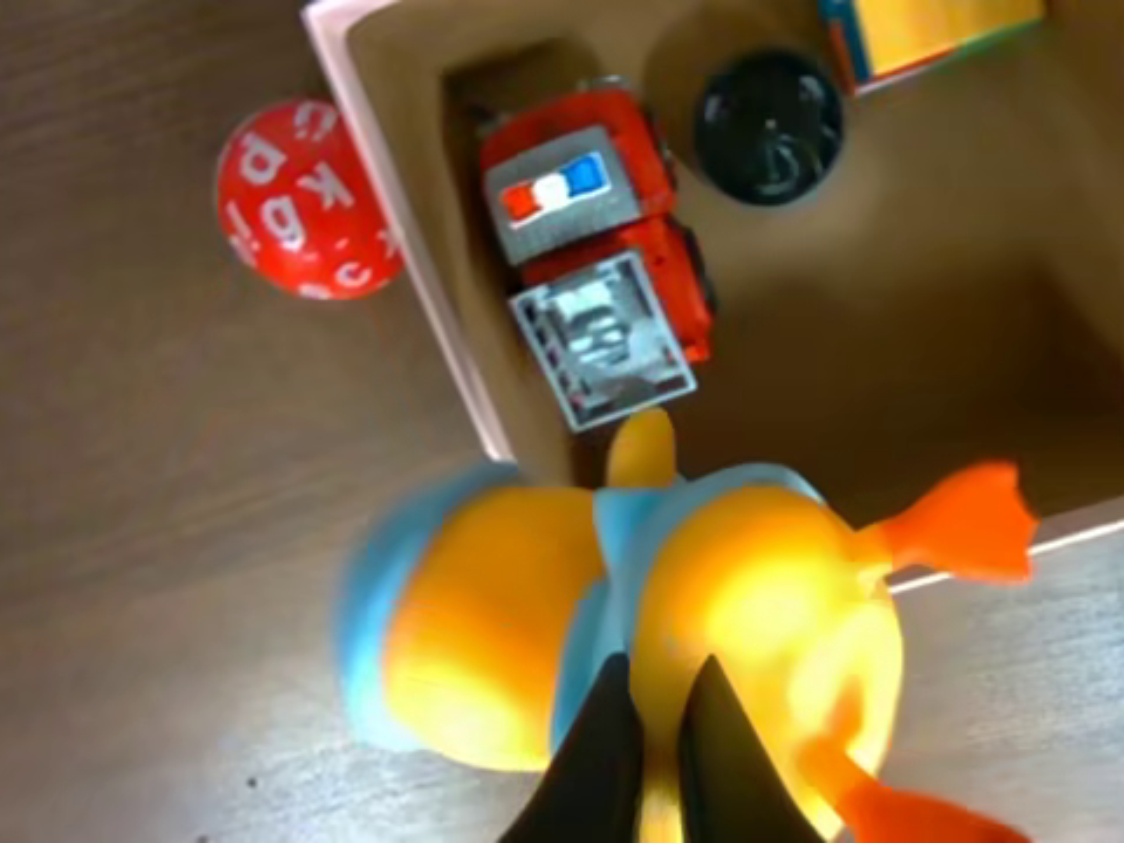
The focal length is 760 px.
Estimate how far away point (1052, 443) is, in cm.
25.6
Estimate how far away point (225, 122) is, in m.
0.283
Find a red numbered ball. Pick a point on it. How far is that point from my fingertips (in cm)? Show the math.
Where the fingertips would meet: pixel (662, 693), depth ≈ 9.5 cm
Red numbered ball: pixel (300, 211), depth ≈ 22.7 cm
Ahead = object depth - fingertip depth = 22.7 - 9.5 = 13.2 cm
Right of the fingertips ≈ -11.0 cm
Down from the fingertips ≈ -9.7 cm
Total distance = √(ahead² + right² + down²) = √(13.2² + (-11.0)² + (-9.7)²) = 19.7 cm
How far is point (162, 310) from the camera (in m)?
0.304
